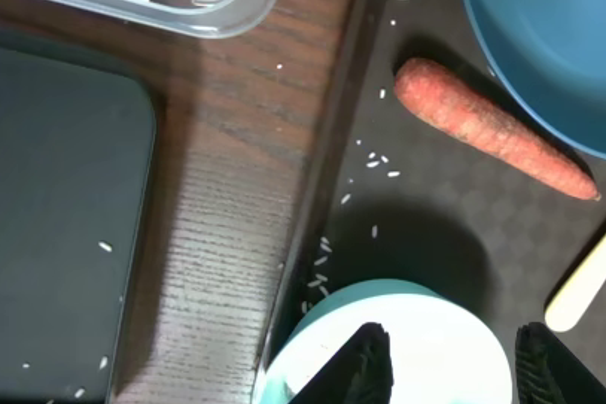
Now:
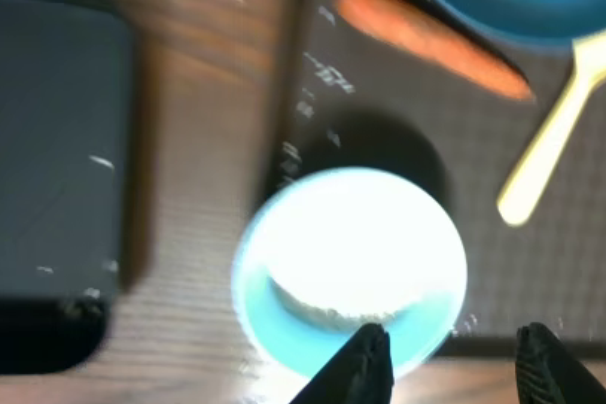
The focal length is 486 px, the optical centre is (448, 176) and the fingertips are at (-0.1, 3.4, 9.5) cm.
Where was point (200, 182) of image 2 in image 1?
[215, 270]
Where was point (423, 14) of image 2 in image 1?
[491, 104]
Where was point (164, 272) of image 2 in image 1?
[163, 369]
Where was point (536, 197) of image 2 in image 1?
[587, 304]
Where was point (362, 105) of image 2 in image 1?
[408, 196]
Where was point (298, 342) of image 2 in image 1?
out of view
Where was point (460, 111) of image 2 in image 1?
[517, 207]
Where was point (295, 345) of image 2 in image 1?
out of view
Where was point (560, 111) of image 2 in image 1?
out of view
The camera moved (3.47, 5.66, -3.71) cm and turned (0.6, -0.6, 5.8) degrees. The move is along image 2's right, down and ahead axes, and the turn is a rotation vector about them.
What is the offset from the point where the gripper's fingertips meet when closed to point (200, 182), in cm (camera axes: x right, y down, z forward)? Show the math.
Same point in image 1: (215, 270)
Lens distortion: small
Corrected for the turn = (215, 270) rotated by (-0.6, 0.6, -5.8) degrees = (232, 298)
Parallax in y = 298 - 182 = 116 px
Pixels from centre = 298 - 176 = 122 px
Depth = (focal length · move down - pixels from centre · move ahead) / parallax = (486 · 5.66 - 122 · (-3.71)) / 116 = (2750.76 - (-452.62)) / 116 = 3203.38 / 116 = 27.6 cm
Right of the camera = (x - centre x) · depth / focal length = (200 - 448) · 27.6 / 486 = -14.1 cm
Down from the camera = (y - centre y) · depth / focal length = (182 - 176) · 27.6 / 486 = 0.3 cm
From the fingertips = (right, down, depth) - fingertips = (-14.1, 0.3, 27.6) - (-0.1, 3.4, 9.5) = (-14.0, -3.1, 18.1) cm
Between the fingers? no
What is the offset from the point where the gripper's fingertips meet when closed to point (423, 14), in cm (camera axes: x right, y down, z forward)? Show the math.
Same point in image 1: (491, 104)
Lens distortion: small
Corrected for the turn = (491, 104) rotated by (-0.6, 0.6, -5.8) degrees = (489, 105)
Parallax in y = 105 - 14 = 91 px
Pixels from centre = 105 - 176 = -71 px
Depth = (focal length · move down - pixels from centre · move ahead) / parallax = (486 · 5.66 - (-71) · (-3.71)) / 91 = (2750.76 - 263.41) / 91 = 2487.35 / 91 = 27.3 cm
Right of the camera = (x - centre x) · depth / focal length = (423 - 448) · 27.3 / 486 = -1.4 cm
Down from the camera = (y - centre y) · depth / focal length = (14 - 176) · 27.3 / 486 = -9.1 cm
From the fingertips = (right, down, depth) - fingertips = (-1.4, -9.1, 27.3) - (-0.1, 3.4, 9.5) = (-1.3, -12.5, 17.8) cm
Between the fingers? no
